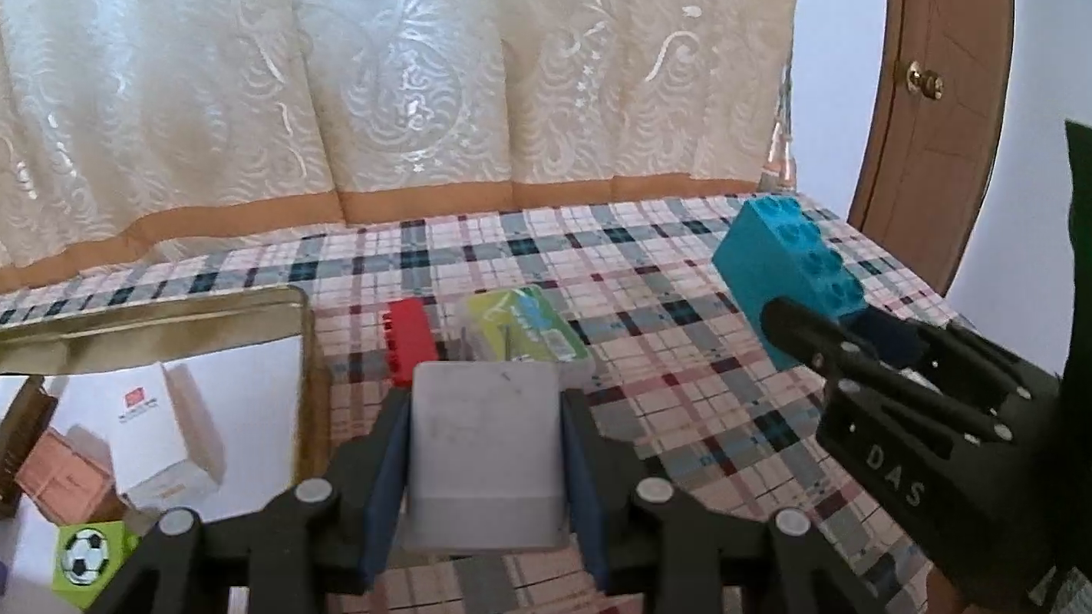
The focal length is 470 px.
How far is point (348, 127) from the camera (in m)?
0.346
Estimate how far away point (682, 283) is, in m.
0.324
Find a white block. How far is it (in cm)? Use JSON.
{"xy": [482, 450], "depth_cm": 10.3}
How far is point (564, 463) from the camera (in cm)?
10.2
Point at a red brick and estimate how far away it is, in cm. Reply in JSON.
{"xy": [409, 337], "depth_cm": 23.0}
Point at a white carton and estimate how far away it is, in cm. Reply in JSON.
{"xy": [161, 435], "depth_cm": 16.6}
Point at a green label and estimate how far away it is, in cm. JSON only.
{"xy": [526, 331], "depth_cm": 23.8}
